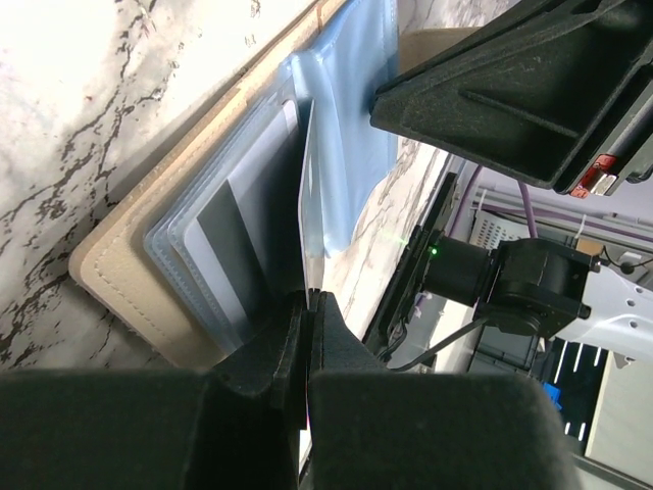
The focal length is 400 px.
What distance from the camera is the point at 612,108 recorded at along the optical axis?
0.144 metres

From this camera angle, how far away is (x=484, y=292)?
380 millimetres

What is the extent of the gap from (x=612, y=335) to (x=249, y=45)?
37.1cm

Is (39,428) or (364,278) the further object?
(364,278)

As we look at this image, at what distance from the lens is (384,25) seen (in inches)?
6.19

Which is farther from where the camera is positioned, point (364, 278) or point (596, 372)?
point (596, 372)

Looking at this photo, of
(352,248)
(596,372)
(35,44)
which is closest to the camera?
(35,44)

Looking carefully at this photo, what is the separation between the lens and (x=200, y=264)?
9.1 centimetres

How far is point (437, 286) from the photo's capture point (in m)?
0.404

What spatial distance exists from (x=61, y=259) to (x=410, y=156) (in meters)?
0.239

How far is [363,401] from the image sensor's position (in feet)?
0.104

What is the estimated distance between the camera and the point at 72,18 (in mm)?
66

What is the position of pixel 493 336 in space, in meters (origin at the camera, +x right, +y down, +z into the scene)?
(0.935, 0.494, 2.281)

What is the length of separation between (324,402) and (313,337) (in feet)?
0.215

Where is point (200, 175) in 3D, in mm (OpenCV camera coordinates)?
(-29, -17, 90)

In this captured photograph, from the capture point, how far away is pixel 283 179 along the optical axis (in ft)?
0.390

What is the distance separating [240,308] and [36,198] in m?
0.056

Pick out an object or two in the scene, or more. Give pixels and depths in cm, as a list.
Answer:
- thin pale sheet (309, 194): 13.7 cm
